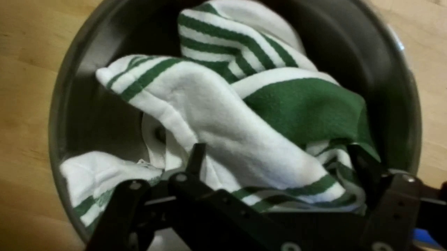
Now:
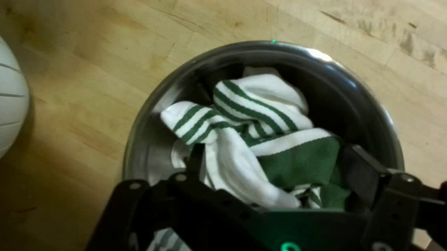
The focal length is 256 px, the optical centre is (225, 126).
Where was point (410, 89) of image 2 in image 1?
[419, 31]
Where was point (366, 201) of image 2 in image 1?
on the gripper
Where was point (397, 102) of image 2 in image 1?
[409, 49]
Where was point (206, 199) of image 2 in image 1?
on the gripper
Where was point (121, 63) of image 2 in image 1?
hidden
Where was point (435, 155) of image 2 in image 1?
out of view
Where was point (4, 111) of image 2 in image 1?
out of view
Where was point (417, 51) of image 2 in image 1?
out of view
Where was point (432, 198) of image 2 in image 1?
on the gripper
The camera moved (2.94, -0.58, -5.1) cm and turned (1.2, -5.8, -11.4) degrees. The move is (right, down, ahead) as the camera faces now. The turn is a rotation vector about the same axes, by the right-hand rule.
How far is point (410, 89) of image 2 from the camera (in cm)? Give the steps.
Match in image 1: (419, 31)
Lens distortion: small
Corrected for the turn = (419, 31) rotated by (-1.2, 5.8, 11.4) degrees = (478, 75)
Shift in x = 478 - 410 = 68 px
Pixels from centre = 478 - 225 = 253 px
Depth = (focal length * move right - pixels from centre * move ahead) / shift = (256 * 2.94 - 253 * (-5.1)) / 68 = (752.64 - (-1290.3)) / 68 = 2042.94 / 68 = 30.0 cm
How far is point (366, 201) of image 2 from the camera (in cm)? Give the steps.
Match in image 1: it moves with the camera, so can't triangulate
Estimated depth ~ 13.3 cm
